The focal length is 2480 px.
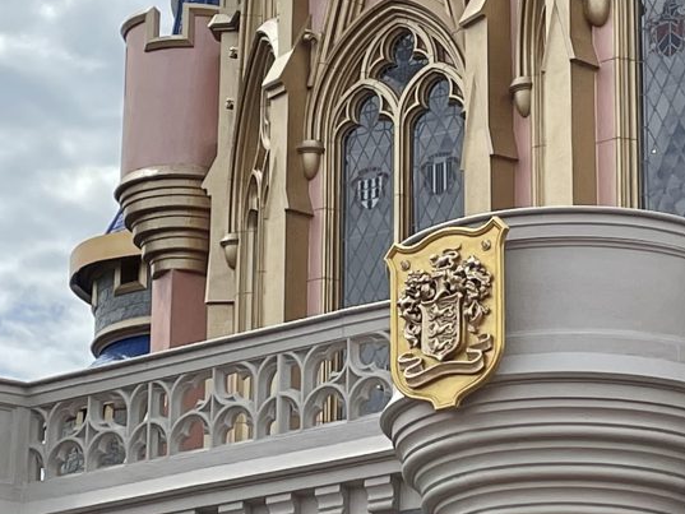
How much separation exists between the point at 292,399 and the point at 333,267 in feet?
20.0

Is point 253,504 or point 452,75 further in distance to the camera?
point 452,75

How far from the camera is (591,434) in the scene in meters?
11.6

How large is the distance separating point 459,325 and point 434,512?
0.96m

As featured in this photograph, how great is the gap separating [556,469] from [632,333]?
741 mm

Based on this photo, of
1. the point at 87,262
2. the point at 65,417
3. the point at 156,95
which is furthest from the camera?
the point at 87,262

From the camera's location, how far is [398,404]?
39.7ft

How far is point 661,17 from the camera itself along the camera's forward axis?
1708 centimetres

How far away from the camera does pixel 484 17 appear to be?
731 inches

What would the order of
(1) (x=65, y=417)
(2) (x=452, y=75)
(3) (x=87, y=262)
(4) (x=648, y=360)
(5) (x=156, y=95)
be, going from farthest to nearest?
(3) (x=87, y=262) → (5) (x=156, y=95) → (2) (x=452, y=75) → (1) (x=65, y=417) → (4) (x=648, y=360)

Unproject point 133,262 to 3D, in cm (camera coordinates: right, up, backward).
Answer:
(-282, -7, -3353)

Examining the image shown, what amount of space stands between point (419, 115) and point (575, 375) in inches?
316

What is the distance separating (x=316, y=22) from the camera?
20235 mm

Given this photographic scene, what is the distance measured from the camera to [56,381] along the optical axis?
576 inches

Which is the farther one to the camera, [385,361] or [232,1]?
[232,1]

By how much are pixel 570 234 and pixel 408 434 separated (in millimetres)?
1260

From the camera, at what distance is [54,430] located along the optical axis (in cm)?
1460

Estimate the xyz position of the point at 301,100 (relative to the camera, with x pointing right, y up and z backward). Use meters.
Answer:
(-0.33, 1.27, -20.00)

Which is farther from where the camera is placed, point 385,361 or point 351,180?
point 351,180

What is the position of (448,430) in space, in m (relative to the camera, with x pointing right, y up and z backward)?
(0.51, -0.83, -11.83)

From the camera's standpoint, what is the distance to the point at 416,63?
64.1ft

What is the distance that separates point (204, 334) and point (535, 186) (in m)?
5.13

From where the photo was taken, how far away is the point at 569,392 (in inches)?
456
